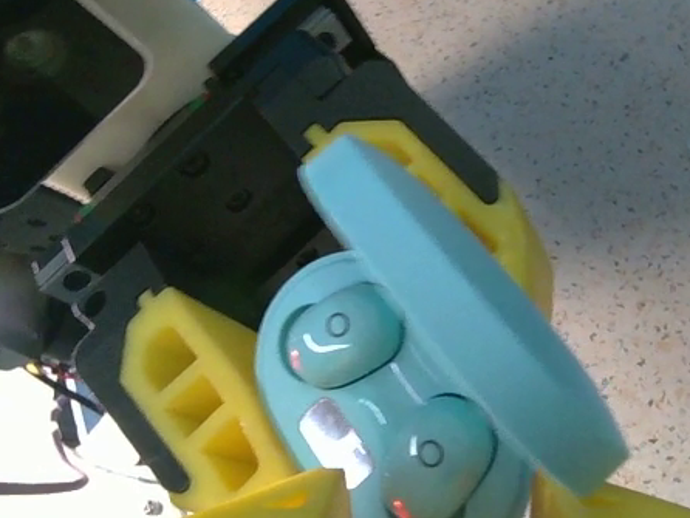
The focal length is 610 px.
Input: Turn the photo upside down with a half-turn. Is the earbud at (348, 333) then to the right or left of the lid?
Output: right
Input: Tapping the lid on its left edge sends it which way, toward the centre or away from the centre of the image?
Output: away from the centre
